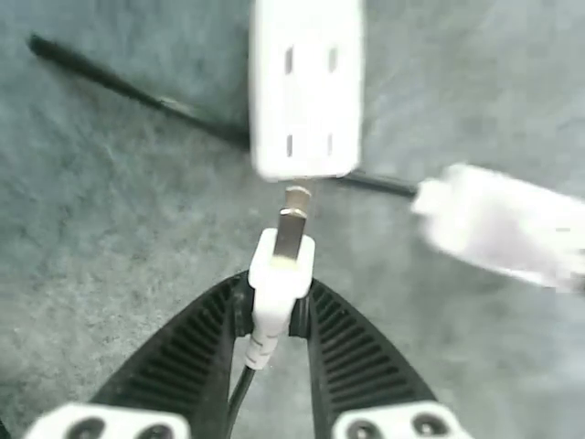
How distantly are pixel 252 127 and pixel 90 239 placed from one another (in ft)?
0.238

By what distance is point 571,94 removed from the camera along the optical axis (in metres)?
0.139

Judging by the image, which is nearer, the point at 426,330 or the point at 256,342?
the point at 256,342

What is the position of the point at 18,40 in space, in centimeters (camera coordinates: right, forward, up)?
(-8.5, 12.3, 5.4)

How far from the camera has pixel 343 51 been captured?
112mm

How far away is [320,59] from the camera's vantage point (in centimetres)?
11.2

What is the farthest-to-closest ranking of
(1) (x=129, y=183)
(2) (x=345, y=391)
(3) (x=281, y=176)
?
(1) (x=129, y=183) → (3) (x=281, y=176) → (2) (x=345, y=391)

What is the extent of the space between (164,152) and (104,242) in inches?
1.61

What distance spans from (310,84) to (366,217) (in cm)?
5.6

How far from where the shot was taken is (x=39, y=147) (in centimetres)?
13.5

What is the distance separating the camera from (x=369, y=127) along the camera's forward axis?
0.455 ft

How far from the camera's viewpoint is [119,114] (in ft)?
0.435

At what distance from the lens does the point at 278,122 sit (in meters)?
0.114

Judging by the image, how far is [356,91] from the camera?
0.117 metres

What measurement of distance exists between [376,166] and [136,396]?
0.101 metres

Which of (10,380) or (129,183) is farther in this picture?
(10,380)

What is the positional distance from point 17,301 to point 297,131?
124mm

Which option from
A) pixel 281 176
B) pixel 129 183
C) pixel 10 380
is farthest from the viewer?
pixel 10 380

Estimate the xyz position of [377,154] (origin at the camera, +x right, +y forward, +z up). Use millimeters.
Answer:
(26, 142, 23)

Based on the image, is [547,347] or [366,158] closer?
[366,158]

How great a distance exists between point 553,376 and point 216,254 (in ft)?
0.505

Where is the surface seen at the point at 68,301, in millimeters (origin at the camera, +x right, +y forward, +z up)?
(-87, 155, -31)

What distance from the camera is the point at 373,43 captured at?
129 mm
